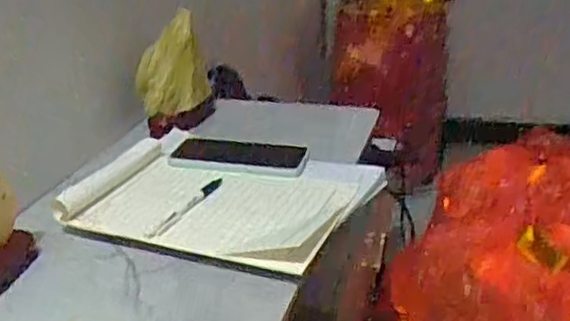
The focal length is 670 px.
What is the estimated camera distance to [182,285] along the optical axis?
586 mm

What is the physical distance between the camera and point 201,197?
0.70m

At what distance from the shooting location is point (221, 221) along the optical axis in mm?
671

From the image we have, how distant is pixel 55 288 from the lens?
0.58 meters

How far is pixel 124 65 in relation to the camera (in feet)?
2.95

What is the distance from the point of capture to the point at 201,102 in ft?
3.17

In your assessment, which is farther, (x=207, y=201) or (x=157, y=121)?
(x=157, y=121)

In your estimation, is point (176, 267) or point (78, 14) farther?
point (78, 14)

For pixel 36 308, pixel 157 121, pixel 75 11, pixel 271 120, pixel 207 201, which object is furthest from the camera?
pixel 271 120

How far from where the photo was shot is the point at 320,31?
848 mm

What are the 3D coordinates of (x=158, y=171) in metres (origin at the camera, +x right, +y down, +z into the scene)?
(-0.151, 0.012, 0.783)

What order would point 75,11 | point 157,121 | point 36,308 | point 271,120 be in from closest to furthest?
point 36,308 → point 75,11 → point 157,121 → point 271,120

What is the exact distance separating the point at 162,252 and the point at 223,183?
130 millimetres

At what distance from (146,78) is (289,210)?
0.33 metres

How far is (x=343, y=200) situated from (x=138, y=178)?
24.2 cm

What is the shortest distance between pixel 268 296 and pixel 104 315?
0.14m

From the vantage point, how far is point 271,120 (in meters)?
1.06

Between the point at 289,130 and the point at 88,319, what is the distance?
60.7cm

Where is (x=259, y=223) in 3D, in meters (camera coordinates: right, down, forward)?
(-0.027, 0.065, 0.689)

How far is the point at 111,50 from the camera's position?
0.87m

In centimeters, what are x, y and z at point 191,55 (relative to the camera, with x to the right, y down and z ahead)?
(-12.8, -14.2, 90.5)

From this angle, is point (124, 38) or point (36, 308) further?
point (124, 38)

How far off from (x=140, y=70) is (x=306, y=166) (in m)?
0.28
